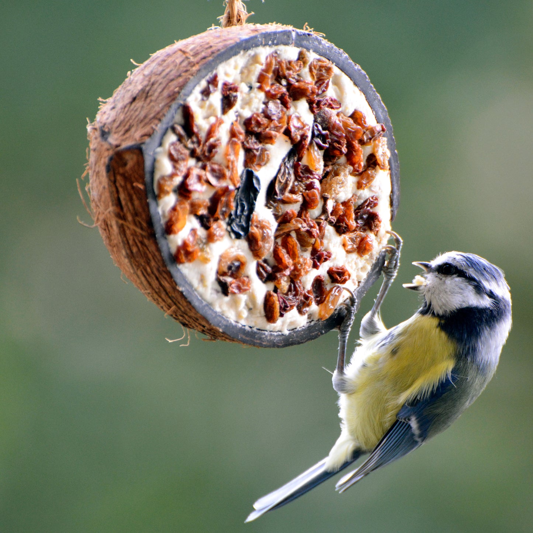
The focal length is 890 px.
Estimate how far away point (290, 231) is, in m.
0.295
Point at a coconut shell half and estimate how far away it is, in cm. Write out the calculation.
Position in the image: (136, 160)
Edges: (170, 315), (210, 30)
Span in the image = sqrt((210 - 170)**2 + (315 - 30)**2) = 288 px
Actual span ~ 8.8 cm
Depth = focal length * actual span / span in the image = 890 * 8.8 / 288 = 27.2 cm
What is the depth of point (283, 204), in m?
0.293
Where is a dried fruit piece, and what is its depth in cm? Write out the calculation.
Position in the image: (244, 204)
Edges: (236, 238), (252, 170)
Span in the image = sqrt((252 - 236)**2 + (238 - 170)**2) = 70 px
Actual span ~ 2.2 cm
Depth = focal length * actual span / span in the image = 890 * 2.2 / 70 = 28.0 cm
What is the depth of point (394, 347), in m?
0.362
